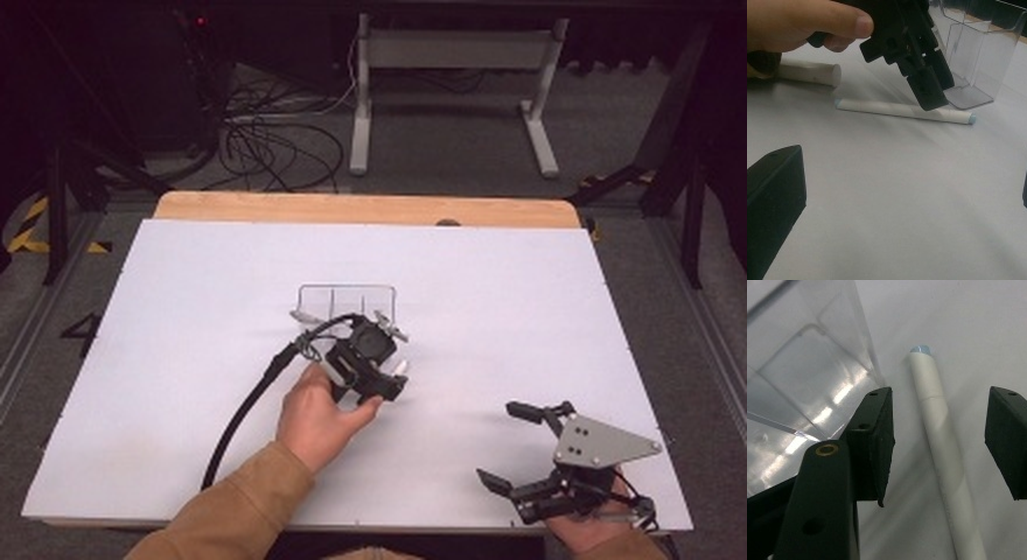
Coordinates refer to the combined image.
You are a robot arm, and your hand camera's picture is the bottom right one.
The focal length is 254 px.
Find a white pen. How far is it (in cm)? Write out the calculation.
Location: (941, 449)
Opposite edges: (931, 457), (960, 451)
Span in the image = sqrt((960 - 931)**2 + (457 - 451)**2) = 30 px
Physical span ~ 1.4 cm
Depth = focal length * physical span / span in the image = 254 * 1.4 / 30 = 11.9 cm
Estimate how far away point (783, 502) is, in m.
0.068
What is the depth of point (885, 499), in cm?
12.1
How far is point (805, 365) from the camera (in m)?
0.136
